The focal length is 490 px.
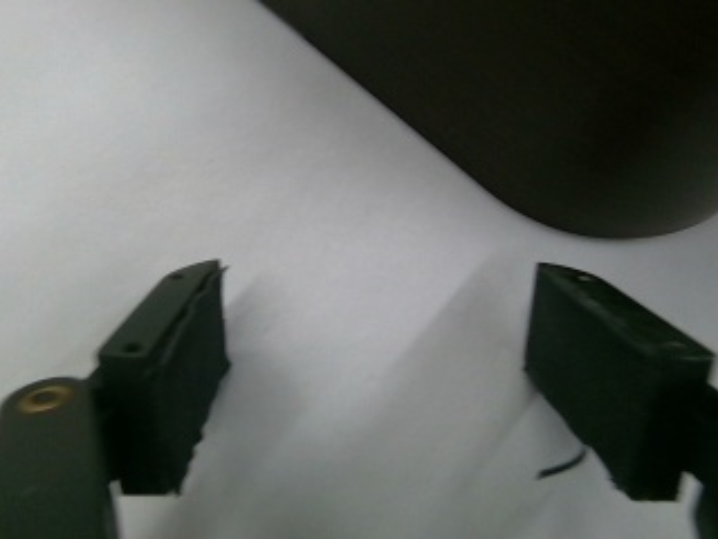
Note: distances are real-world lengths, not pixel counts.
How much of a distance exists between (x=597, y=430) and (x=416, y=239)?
5.8 centimetres

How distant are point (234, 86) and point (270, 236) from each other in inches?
1.87

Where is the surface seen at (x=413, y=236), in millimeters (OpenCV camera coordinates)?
(13, -8, 119)

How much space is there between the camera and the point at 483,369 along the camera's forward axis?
0.108 meters

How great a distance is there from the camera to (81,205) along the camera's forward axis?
0.385 feet

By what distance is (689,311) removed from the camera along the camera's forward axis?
4.52 inches

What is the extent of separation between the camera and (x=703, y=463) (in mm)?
63

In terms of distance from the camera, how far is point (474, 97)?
0.340 feet

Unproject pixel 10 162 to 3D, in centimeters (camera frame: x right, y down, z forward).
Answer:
(-9.1, -2.8, 12.1)

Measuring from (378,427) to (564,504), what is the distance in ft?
0.130

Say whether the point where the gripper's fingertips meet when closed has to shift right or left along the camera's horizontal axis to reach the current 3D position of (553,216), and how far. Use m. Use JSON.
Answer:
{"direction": "right", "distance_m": 0.040}

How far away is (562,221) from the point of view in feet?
0.377

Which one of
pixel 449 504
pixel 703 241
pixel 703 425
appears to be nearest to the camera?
pixel 703 425

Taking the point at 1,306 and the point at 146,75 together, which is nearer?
the point at 1,306

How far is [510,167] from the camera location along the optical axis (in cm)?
11.0

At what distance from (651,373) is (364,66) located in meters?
0.096

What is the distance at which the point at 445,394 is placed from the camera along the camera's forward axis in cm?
10.6

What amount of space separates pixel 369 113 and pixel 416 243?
0.040 m

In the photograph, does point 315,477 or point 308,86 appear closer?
point 315,477

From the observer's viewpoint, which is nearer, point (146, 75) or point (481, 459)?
point (481, 459)

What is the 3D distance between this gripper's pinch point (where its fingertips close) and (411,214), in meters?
0.023

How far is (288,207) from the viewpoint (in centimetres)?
12.0

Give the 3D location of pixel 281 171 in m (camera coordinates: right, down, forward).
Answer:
(-0.020, -0.025, 0.124)

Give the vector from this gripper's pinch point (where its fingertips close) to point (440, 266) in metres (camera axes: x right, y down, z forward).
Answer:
(0.015, -0.007, 0.003)

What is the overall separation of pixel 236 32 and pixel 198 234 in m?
0.065

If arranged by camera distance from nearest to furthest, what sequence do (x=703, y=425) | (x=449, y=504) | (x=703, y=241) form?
(x=703, y=425) → (x=449, y=504) → (x=703, y=241)

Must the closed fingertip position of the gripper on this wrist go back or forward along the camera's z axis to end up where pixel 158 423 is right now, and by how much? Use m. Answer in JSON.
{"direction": "back", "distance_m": 0.050}
